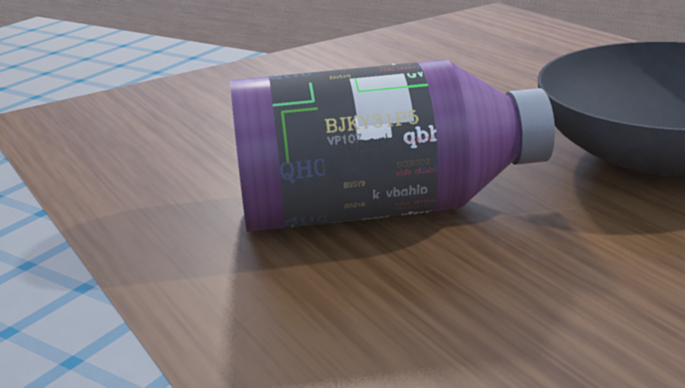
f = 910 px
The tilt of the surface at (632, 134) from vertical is 6°.
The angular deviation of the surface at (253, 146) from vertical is 28°.
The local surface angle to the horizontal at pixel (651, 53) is 78°.
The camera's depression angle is 26°.
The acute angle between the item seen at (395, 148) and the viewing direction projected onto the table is 84°.
